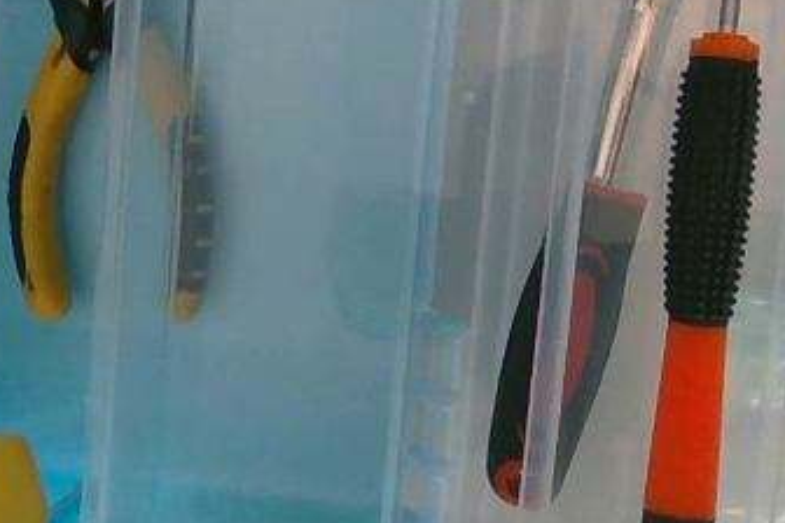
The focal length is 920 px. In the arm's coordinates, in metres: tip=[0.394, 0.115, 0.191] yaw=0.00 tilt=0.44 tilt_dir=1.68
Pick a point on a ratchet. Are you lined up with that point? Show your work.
Ratchet: pixel (641, 38)
Where the gripper would land: (517, 314)
Error right in the image ≈ 0.023 m
Error up in the image ≈ 0.054 m
Image right, in the arm's axes = (cos(yaw), sin(yaw)) = (cos(0.00), sin(0.00)) = (1.000, 0.000)
Image up, in the arm's axes = (-sin(yaw), cos(yaw)) = (0.000, 1.000)
Move = error right × image right + error up × image up = 0.023 × (1.000, 0.000) + 0.054 × (0.000, 1.000) = (0.023, 0.054) m
Target = tip + move = (0.394, 0.115) + (0.023, 0.054) = (0.417, 0.169) m
Distance to move = √(0.023² + 0.054²) = 0.059 m
Lined up (within 0.02 m)? 0.059 ≥ 0.02, so no
